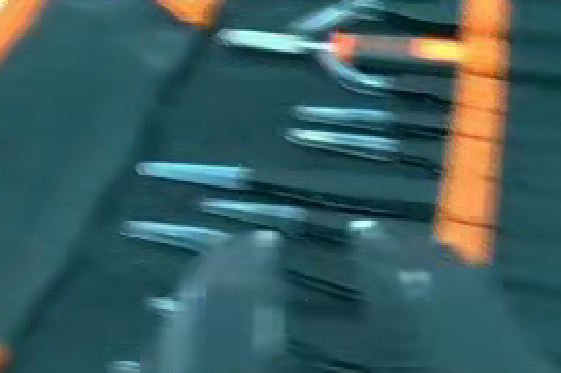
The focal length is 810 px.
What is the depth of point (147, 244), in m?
0.199
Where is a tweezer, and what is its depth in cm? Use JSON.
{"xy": [392, 196], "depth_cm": 19.7}
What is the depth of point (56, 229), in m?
0.200
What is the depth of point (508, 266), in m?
0.180
